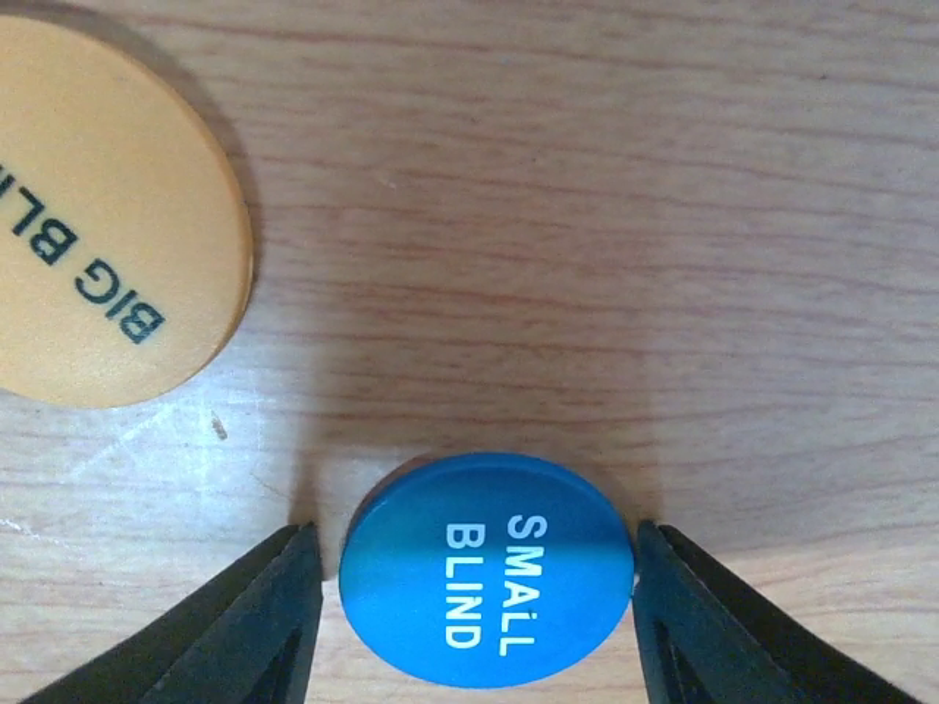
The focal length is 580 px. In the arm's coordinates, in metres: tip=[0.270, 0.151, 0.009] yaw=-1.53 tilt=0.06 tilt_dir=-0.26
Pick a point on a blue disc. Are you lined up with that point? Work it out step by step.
Blue disc: pixel (487, 568)
Where the gripper would land: (476, 554)
Gap right in the picture ≈ 0.002 m
Gap up in the picture ≈ 0.001 m
Picture right, in the arm's axes = (cos(yaw), sin(yaw)) = (cos(-1.53), sin(-1.53)) = (0.041, -0.999)
Picture up, in the arm's axes = (-sin(yaw), cos(yaw)) = (0.999, 0.041)
Move = gap right · picture right + gap up · picture up = 0.002 · (0.041, -0.999) + 0.001 · (0.999, 0.041) = (0.001, -0.002) m
Target = tip + move = (0.270, 0.151) + (0.001, -0.002) = (0.271, 0.149) m
Distance to move = √(0.001² + (-0.002)²) = 0.002 m
Lined up (within 0.02 m)? 0.002 < 0.02, so yes
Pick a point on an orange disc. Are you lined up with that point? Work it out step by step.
Orange disc: pixel (125, 231)
Where the gripper would land: (476, 554)
Gap right in the picture ≈ -0.045 m
Gap up in the picture ≈ 0.054 m
Picture right, in the arm's axes = (cos(yaw), sin(yaw)) = (cos(-1.53), sin(-1.53)) = (0.041, -0.999)
Picture up, in the arm's axes = (-sin(yaw), cos(yaw)) = (0.999, 0.041)
Move = gap right · picture right + gap up · picture up = -0.045 · (0.041, -0.999) + 0.054 · (0.999, 0.041) = (0.052, 0.047) m
Target = tip + move = (0.270, 0.151) + (0.052, 0.047) = (0.322, 0.198) m
Distance to move = √(0.052² + 0.047²) = 0.070 m
Lined up (within 0.02 m)? 0.070 ≥ 0.02, so no
